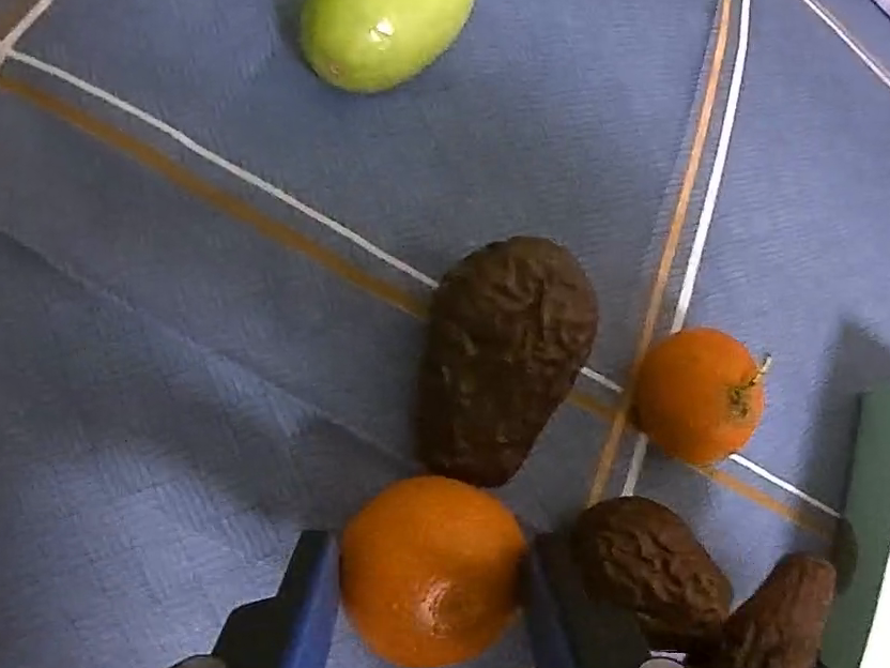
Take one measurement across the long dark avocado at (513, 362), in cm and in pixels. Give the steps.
Actual span ≈ 3.5 cm
Edge pixels: (423, 336), (576, 380)
Span in pixels = √((576 - 423)² + (380 - 336)²) = 159 px
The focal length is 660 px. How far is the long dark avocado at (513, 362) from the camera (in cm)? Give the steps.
Depth = focal length · actual span / span in pixels = 660 · 3.5 / 159 = 14.5 cm
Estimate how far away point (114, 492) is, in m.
0.129
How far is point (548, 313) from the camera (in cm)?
13.6
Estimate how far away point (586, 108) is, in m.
0.179
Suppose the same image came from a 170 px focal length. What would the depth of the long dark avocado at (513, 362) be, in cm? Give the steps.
Depth = focal length · actual span / span in pixels = 170 · 3.5 / 159 = 3.7 cm
